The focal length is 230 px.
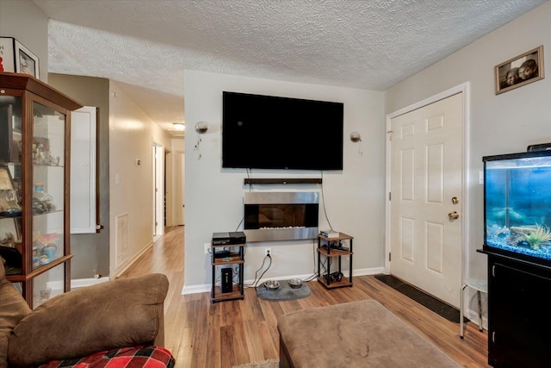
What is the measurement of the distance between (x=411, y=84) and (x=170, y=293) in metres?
3.67

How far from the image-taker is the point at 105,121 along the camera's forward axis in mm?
2812

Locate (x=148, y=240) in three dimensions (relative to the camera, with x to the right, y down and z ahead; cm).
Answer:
(-241, 108, 440)

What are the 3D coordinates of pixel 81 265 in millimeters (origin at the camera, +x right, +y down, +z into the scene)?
(-2321, 978, 2770)

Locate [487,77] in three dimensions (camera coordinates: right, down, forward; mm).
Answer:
(1799, -897, 1963)

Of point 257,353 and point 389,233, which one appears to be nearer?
point 257,353

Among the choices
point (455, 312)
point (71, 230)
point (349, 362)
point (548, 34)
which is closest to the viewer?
point (349, 362)

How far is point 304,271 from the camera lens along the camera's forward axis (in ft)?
9.62

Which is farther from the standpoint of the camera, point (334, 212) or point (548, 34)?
point (334, 212)

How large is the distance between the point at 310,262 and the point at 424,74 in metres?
2.55

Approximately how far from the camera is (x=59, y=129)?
161 centimetres

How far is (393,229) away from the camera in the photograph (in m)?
3.04

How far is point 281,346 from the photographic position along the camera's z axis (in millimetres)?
1298

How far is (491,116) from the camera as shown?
76.0 inches

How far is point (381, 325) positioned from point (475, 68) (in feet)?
7.52

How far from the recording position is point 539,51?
5.33ft

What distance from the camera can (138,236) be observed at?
12.5 feet

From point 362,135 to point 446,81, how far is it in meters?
1.04

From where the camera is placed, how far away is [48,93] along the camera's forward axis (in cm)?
141

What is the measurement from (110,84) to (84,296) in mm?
2702

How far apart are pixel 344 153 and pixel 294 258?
1509mm

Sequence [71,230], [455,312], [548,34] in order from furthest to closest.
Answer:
[71,230]
[455,312]
[548,34]
